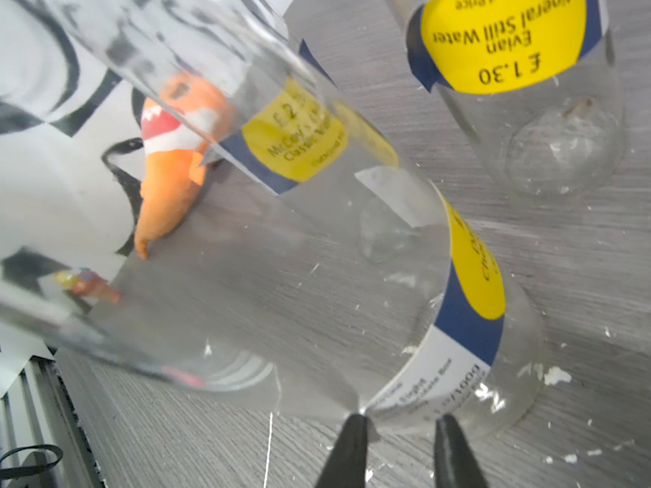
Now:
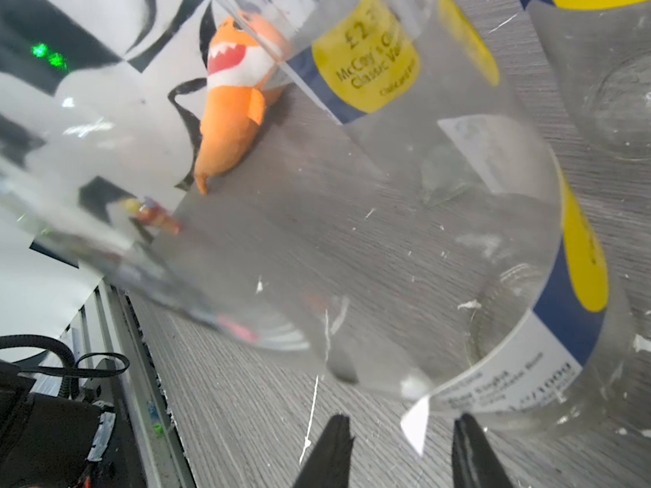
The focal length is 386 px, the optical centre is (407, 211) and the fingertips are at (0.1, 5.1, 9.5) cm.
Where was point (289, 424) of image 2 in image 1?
out of view
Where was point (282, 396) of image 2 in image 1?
[233, 468]
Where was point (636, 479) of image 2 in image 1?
out of view
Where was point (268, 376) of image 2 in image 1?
[218, 448]
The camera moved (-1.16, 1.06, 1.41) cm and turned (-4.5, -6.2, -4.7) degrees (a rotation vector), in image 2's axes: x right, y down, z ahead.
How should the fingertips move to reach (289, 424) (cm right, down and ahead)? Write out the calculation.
Same point in image 1: out of view, so can't triangulate
Depth by eye ≈ 22.8 cm
Right of the camera ≈ -6.9 cm
Down from the camera ≈ 11.7 cm
Offset = (right, down, depth) - fingertips = (-6.9, 11.7, 22.8) - (0.1, 5.1, 9.5) = (-7.0, 6.6, 13.3) cm
Between the fingers? no
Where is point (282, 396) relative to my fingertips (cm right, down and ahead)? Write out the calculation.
Same point in image 1: (233, 468)
Lens distortion: small, but non-square pixels can throw off triangulation
Depth by eye ≈ 24.2 cm
Right of the camera ≈ -7.8 cm
Down from the camera ≈ 10.8 cm
Offset = (right, down, depth) - fingertips = (-7.8, 10.8, 24.2) - (0.1, 5.1, 9.5) = (-7.9, 5.7, 14.7) cm
Between the fingers? no
